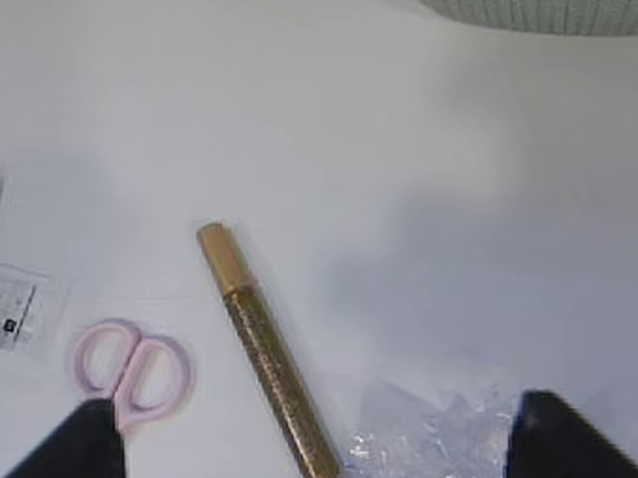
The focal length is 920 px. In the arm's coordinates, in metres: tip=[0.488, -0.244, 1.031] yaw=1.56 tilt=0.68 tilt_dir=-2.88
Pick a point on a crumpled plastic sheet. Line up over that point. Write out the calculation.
Crumpled plastic sheet: at (435, 462)
Spot straight below the gripper: (430, 429)
Gap right in the image ~ 0.002 m
Gap up in the image ~ -0.012 m
Image right, in the arm's axes = (cos(yaw), sin(yaw)) = (cos(1.56), sin(1.56)) = (0.011, 1.000)
Image up, in the arm's axes = (-sin(yaw), cos(yaw)) = (-1.000, 0.011)
Move = gap right * image right + gap up * image up = 0.002 * (0.011, 1.000) + (-0.012) * (-1.000, 0.011) = (0.012, 0.002) m
New position = tip + move = (0.488, -0.244) + (0.012, 0.002) = (0.500, -0.242) m
Length of the move = sqrt(0.012**2 + 0.002**2) = 0.012 m
Already lined up (within 0.02 m)? 0.012 < 0.02, so yes
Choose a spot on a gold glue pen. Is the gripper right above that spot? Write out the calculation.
Gold glue pen: at (270, 369)
Spot straight below the gripper: (430, 429)
Gap right in the image ~ -0.062 m
Gap up in the image ~ 0.023 m
Image right, in the arm's axes = (cos(yaw), sin(yaw)) = (cos(1.56), sin(1.56)) = (0.011, 1.000)
Image up, in the arm's axes = (-sin(yaw), cos(yaw)) = (-1.000, 0.011)
Move = gap right * image right + gap up * image up = -0.062 * (0.011, 1.000) + 0.023 * (-1.000, 0.011) = (-0.024, -0.062) m
New position = tip + move = (0.488, -0.244) + (-0.024, -0.062) = (0.464, -0.306) m
Length of the move = sqrt((-0.024)**2 + (-0.062)**2) = 0.066 m
Lined up (within 0.02 m)? 0.066 >= 0.02, so no
